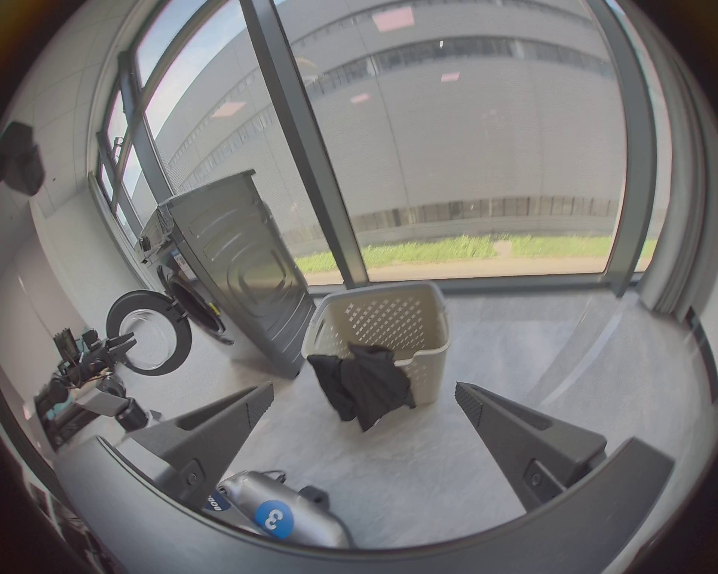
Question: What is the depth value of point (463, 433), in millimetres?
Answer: 475 mm

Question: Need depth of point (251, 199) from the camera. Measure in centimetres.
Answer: 64.8 cm

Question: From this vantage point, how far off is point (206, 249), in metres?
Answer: 0.492 m

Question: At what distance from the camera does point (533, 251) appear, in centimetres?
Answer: 75.4 cm

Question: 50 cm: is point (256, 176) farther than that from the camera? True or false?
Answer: True

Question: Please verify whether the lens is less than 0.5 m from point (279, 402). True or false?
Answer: False

